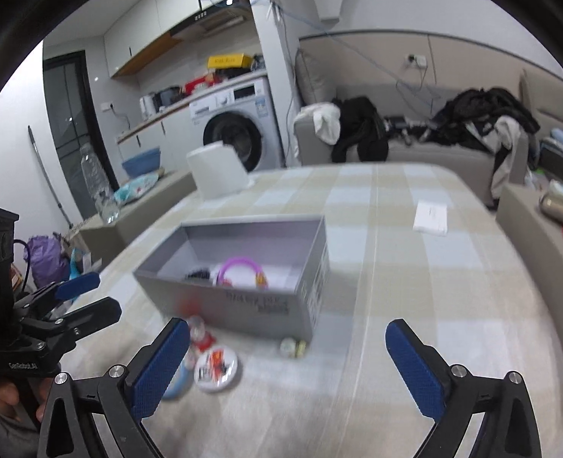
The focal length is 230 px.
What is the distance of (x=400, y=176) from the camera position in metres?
0.439

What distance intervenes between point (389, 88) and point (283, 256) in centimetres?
164.9

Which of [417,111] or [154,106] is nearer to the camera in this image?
[417,111]

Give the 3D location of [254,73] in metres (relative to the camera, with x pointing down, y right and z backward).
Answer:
(-0.977, -0.174, -1.227)

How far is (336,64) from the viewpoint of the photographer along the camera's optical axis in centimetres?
142.0

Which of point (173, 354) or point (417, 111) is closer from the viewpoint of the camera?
point (173, 354)

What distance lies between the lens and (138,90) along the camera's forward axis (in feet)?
6.497

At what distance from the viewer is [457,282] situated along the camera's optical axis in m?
0.182

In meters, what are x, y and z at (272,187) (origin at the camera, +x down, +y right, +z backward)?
(-0.091, -0.020, -0.512)

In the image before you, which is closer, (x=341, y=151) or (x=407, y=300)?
(x=407, y=300)

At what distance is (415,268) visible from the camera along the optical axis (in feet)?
0.709

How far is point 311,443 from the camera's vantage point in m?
0.101

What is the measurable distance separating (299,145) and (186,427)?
4.016ft

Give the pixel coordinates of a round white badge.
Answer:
[216,369]

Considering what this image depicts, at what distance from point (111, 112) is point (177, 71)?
31.49 inches

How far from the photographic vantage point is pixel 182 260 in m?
0.279

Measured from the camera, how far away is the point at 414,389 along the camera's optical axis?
62 mm

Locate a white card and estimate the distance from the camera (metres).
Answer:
[430, 219], 0.284 metres

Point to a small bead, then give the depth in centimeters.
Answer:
[293,348], 16.3 centimeters

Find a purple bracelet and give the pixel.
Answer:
[239,268]

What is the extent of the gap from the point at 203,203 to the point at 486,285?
1.806ft
